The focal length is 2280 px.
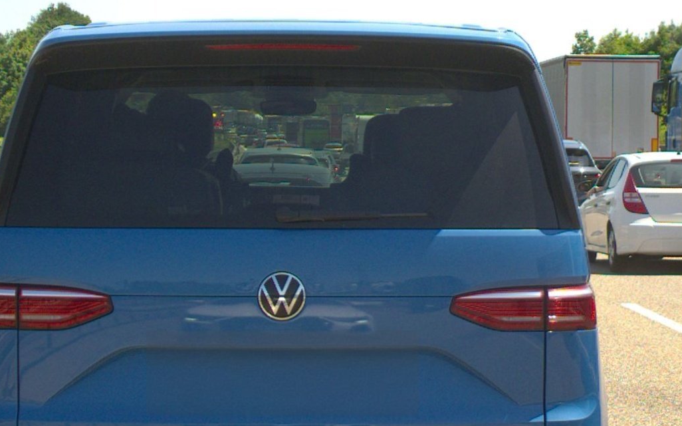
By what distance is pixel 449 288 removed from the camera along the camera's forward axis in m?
6.14

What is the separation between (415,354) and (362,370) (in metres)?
0.15

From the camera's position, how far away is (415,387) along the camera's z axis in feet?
20.2

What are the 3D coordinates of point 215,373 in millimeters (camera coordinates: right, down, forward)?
(-339, 431, 6159)

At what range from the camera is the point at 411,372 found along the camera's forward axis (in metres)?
6.21

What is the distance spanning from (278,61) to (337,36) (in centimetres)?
27

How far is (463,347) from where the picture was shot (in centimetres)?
613

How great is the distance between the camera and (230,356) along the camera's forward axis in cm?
614

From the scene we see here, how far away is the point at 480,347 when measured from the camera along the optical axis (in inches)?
242

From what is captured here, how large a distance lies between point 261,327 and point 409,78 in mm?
799

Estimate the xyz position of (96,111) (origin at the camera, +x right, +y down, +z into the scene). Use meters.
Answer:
(-0.67, -0.27, 6.23)

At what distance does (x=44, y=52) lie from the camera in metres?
6.09

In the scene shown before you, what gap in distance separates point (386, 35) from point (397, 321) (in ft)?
3.34

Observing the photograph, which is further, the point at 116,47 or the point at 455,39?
the point at 455,39

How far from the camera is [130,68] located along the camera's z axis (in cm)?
614

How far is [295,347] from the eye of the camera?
6.15 metres

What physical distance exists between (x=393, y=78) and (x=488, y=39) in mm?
362

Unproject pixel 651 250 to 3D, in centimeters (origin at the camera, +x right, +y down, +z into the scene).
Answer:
(373, 45, 2744)

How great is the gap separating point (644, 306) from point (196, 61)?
1572 centimetres
